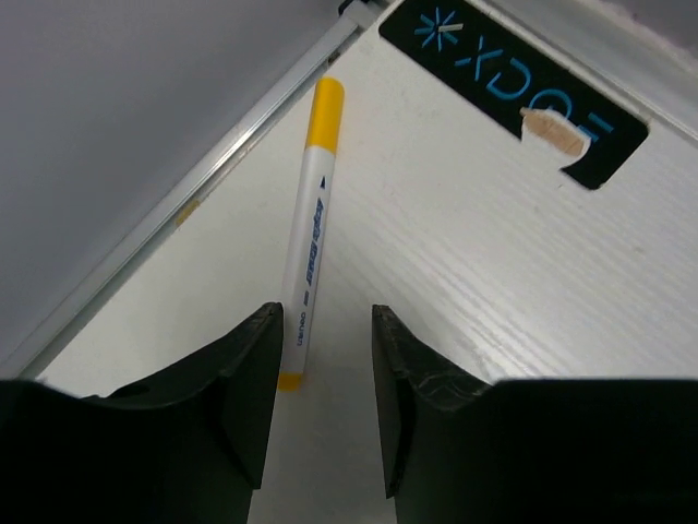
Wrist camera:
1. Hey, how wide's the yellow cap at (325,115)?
0.5 in
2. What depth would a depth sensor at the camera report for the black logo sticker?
6.5 in
